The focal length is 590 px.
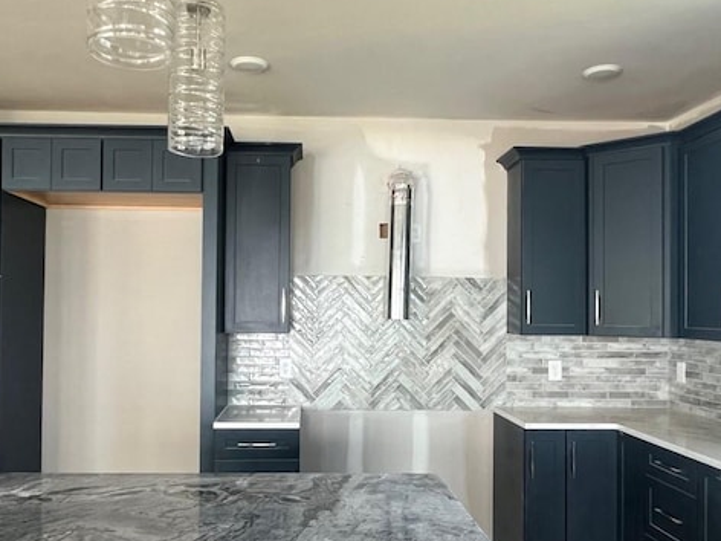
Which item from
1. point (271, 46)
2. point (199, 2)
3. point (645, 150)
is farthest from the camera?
point (645, 150)

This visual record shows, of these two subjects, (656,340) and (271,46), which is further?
(656,340)

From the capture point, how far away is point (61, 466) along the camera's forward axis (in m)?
3.90

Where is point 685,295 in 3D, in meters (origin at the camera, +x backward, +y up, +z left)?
(-3.40, -0.15, -1.82)

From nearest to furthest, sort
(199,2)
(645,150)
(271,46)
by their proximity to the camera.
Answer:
(199,2)
(271,46)
(645,150)

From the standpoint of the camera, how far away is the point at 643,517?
3.14 metres

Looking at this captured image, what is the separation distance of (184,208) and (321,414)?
1.66 metres

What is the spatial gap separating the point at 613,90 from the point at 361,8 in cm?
176

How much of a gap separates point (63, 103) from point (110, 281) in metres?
1.18

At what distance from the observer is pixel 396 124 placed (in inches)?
161

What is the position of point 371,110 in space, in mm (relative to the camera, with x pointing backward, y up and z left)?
(-3914, 1033, -71)

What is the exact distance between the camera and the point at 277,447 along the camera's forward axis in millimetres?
3286

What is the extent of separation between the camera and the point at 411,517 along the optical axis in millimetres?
1674

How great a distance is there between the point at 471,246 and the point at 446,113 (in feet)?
2.93

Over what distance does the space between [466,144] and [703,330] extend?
185 centimetres

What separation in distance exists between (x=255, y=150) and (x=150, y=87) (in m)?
0.69

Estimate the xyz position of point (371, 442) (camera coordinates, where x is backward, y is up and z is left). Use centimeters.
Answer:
(-396, -116, -8)

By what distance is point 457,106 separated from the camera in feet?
12.5

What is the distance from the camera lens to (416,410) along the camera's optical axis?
3978 millimetres

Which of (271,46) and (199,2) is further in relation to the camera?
(271,46)

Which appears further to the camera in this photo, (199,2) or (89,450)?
(89,450)

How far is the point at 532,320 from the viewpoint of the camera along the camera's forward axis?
376 cm

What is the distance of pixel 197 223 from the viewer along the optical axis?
13.3 feet
